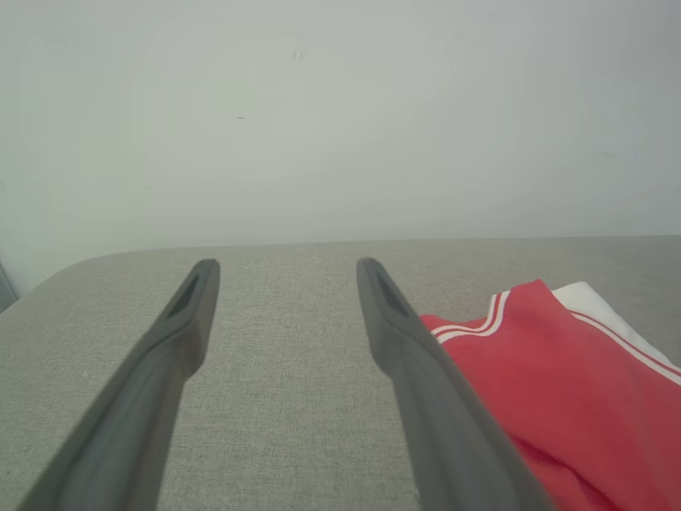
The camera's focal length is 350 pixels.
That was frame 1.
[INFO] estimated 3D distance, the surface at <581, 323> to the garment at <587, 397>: 6.5 centimetres
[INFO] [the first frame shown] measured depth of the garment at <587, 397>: 18.6 centimetres
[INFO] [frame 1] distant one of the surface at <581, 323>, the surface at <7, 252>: The surface at <7, 252>
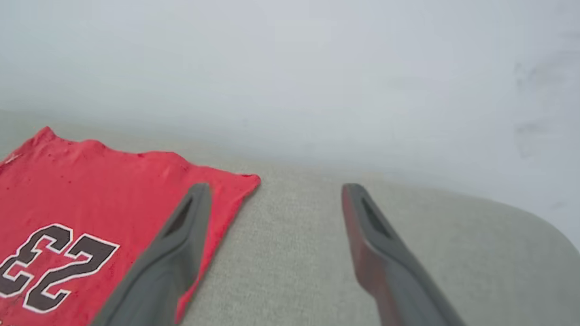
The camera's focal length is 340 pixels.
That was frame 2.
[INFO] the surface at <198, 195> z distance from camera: 9.8 centimetres
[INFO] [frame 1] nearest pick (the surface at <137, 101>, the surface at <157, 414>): The surface at <157, 414>
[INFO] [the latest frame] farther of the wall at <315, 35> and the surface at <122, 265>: The wall at <315, 35>
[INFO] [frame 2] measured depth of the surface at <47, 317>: 25.9 centimetres
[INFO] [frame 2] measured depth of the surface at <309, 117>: 61.7 centimetres
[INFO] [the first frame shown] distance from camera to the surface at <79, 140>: 58.5 centimetres
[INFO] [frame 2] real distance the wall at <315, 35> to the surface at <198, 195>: 48.1 centimetres
